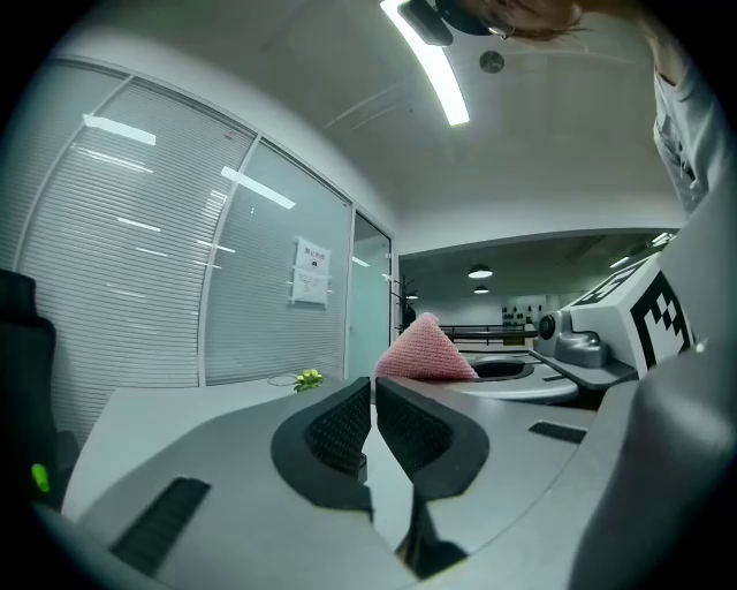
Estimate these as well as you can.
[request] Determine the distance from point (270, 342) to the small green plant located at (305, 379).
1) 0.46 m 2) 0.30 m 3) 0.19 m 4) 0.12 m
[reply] 1) 0.46 m
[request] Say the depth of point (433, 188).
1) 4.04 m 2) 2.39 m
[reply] 2) 2.39 m
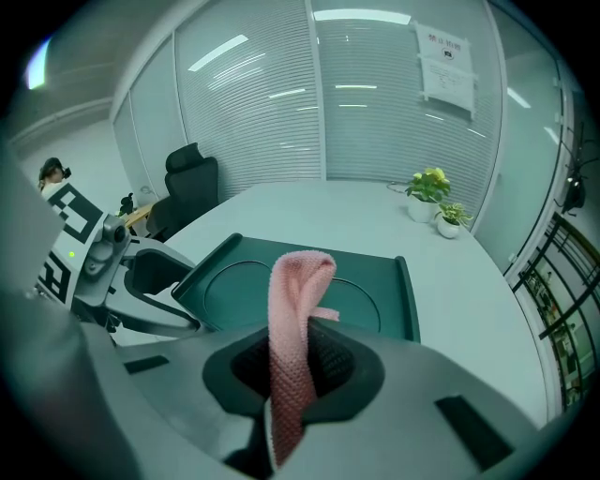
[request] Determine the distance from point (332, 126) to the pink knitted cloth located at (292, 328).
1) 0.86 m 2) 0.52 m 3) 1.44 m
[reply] 1) 0.86 m
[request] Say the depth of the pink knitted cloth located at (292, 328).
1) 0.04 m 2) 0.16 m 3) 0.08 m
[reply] 3) 0.08 m
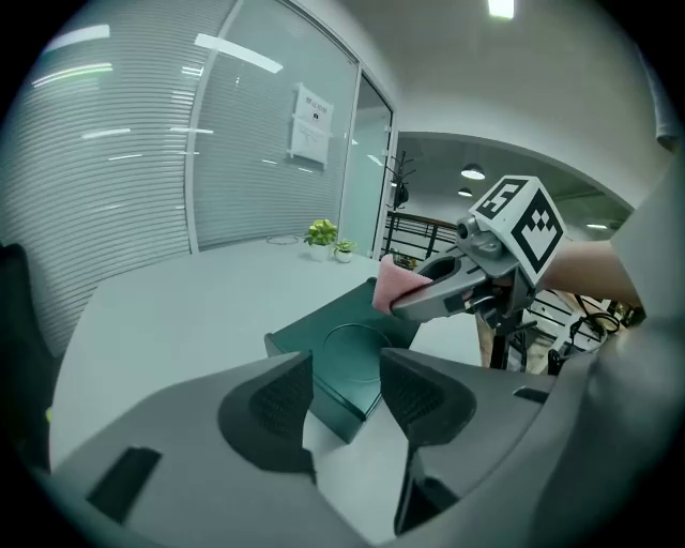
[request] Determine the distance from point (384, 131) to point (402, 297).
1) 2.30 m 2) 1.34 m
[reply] 1) 2.30 m
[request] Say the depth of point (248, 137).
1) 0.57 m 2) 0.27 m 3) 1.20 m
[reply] 1) 0.57 m
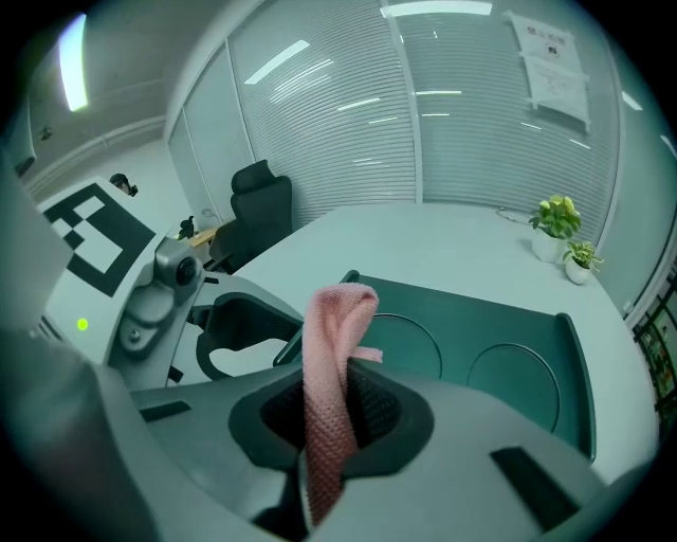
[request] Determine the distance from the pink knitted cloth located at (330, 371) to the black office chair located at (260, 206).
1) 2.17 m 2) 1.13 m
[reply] 2) 1.13 m
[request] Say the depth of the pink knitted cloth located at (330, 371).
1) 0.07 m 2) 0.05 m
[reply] 1) 0.07 m
